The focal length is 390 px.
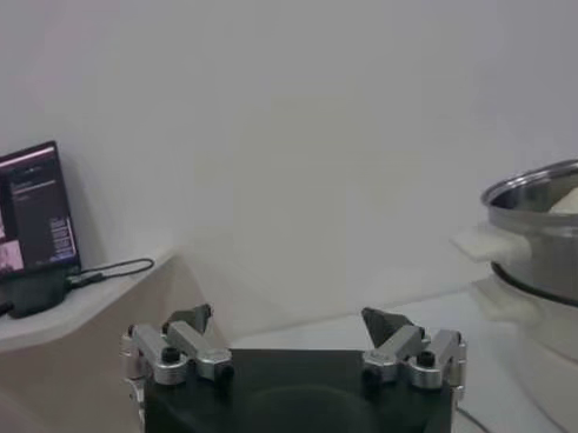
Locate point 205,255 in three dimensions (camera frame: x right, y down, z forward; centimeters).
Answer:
(-16.3, 7.7, 74.8)

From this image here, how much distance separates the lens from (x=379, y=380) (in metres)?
0.150

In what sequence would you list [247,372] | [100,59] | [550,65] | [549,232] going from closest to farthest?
[247,372]
[549,232]
[550,65]
[100,59]

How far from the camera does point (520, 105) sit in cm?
65.7

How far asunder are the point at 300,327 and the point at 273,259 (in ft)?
0.452

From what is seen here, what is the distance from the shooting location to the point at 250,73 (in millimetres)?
690

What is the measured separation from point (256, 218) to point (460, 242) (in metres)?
0.415

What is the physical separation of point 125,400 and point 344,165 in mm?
672

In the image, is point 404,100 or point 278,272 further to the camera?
point 278,272

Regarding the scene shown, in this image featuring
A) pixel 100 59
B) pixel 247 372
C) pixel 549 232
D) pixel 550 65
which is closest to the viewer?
pixel 247 372

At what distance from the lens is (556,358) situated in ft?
1.144

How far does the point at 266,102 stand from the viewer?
69.5 centimetres

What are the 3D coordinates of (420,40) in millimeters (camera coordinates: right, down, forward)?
(220, -295, 656)

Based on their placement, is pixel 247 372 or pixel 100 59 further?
pixel 100 59

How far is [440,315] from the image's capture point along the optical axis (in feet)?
2.119

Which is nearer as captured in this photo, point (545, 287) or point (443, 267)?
point (545, 287)

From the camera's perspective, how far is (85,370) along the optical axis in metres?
0.807

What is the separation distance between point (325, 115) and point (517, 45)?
328mm

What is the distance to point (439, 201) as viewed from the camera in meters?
0.693

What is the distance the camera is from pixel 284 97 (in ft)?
2.267

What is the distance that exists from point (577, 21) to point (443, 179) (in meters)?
0.313

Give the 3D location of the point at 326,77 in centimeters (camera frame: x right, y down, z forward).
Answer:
(6.5, -24.3, 68.0)

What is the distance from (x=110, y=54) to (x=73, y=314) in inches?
19.72
